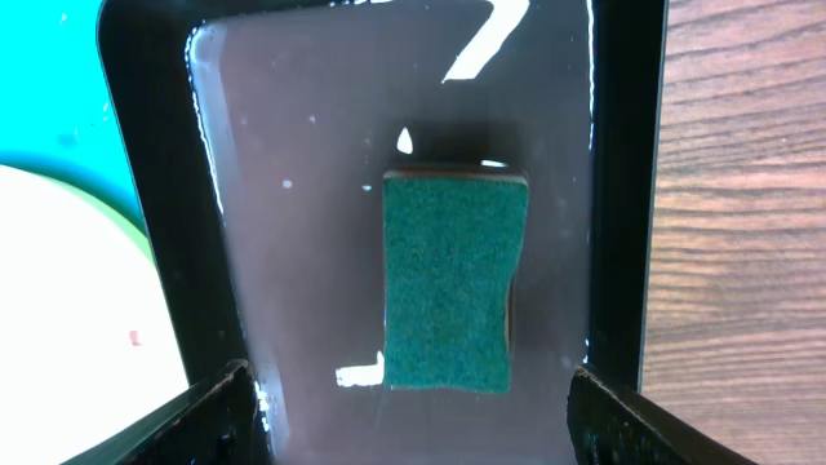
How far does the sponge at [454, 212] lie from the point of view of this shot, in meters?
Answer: around 0.161 meters
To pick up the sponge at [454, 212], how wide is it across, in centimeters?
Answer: around 5.0 centimeters
